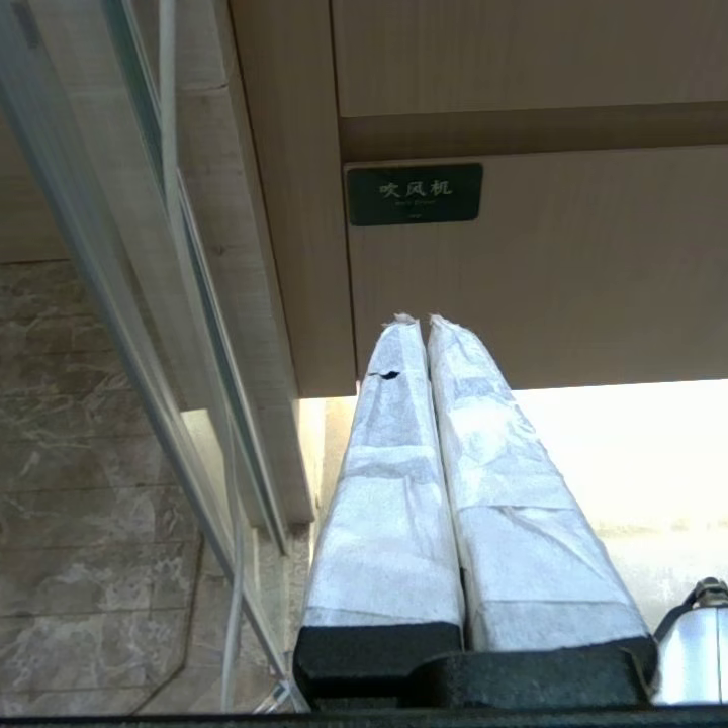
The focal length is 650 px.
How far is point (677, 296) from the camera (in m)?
0.579
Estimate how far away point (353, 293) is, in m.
0.560
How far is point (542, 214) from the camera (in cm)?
50.8
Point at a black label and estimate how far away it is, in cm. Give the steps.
Pixel: (414, 193)
Edge pixels: (346, 197), (480, 192)
Size in pixels = √((480 − 346)² + (197 − 192)²) = 134 px
Actual size ≈ 10.1 cm
Depth = focal length × actual size / size in pixels = 650 × 10.1 / 134 = 49.0 cm
